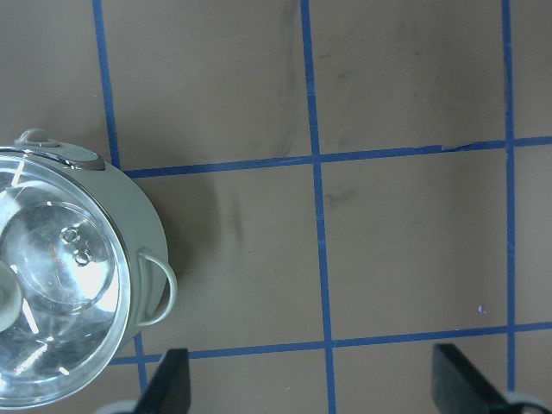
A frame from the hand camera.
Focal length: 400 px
1. Estimate how far from the lens pixel 339,393 is. Use m. Format: JSON
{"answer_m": 0.518}
2. distance from camera to pixel 130,67? Use m. Format: JSON
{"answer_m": 0.469}
3. Please tell me the depth of pixel 458,273 as seen from the camera. Use m. Format: JSON
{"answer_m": 0.499}
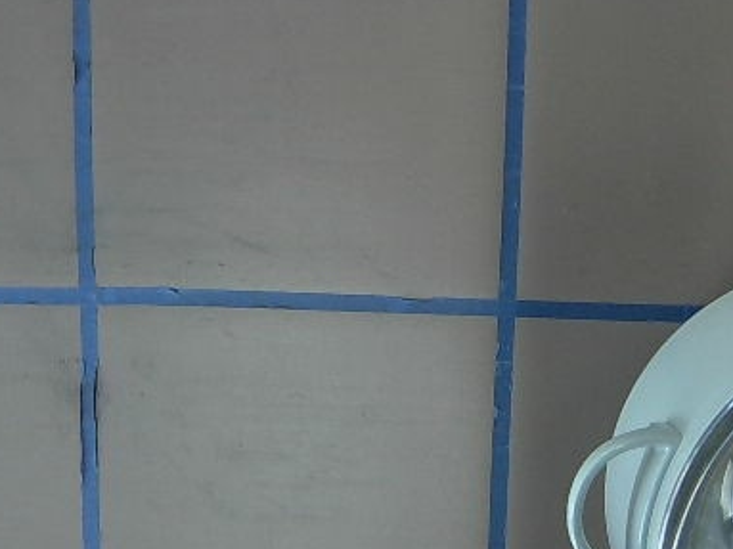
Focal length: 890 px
4. Estimate how far from the lens pixel 125,263 is. Use m. Format: JSON
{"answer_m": 0.512}
5. distance from camera to pixel 548,507? Use m. Format: JSON
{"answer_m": 0.502}
6. Please tell me the depth of pixel 483,163 as seen from the camera. Use m. Format: JSON
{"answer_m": 0.481}
